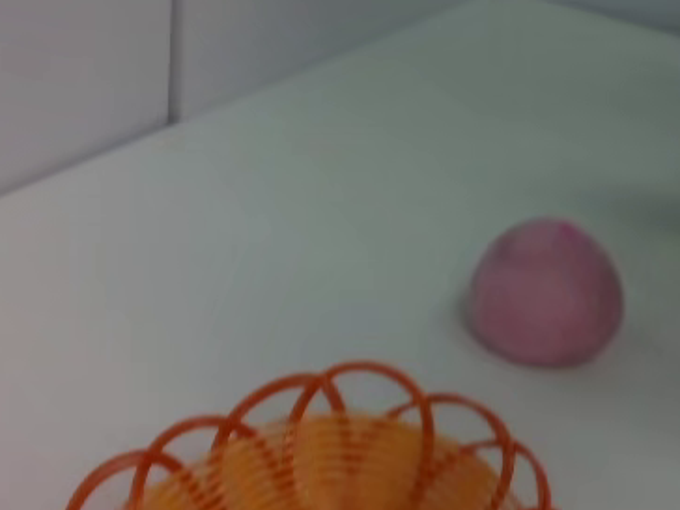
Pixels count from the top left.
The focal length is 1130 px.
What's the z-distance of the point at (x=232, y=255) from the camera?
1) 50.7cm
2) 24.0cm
1
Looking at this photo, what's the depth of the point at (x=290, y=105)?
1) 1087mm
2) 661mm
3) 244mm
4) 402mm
2
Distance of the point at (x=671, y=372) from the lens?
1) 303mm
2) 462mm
2
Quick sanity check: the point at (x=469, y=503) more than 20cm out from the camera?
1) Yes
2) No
1
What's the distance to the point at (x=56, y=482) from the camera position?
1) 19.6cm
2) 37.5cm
2
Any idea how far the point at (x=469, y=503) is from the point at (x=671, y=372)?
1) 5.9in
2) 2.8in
1
